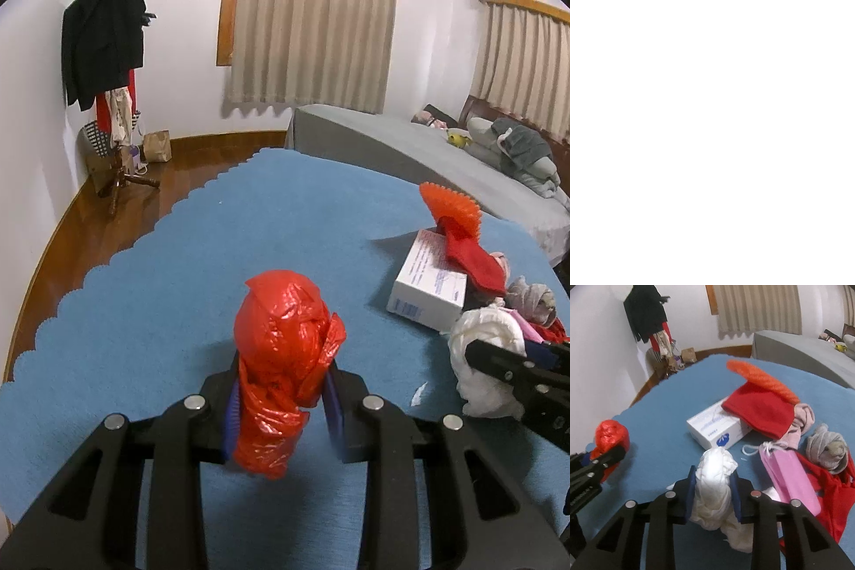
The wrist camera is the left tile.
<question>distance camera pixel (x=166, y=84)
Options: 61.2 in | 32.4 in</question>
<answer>61.2 in</answer>
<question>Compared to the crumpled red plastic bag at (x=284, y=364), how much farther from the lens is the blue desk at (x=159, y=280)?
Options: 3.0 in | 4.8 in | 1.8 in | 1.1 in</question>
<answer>4.8 in</answer>
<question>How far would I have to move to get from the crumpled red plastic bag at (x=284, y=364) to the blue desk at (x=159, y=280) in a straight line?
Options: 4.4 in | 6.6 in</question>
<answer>6.6 in</answer>
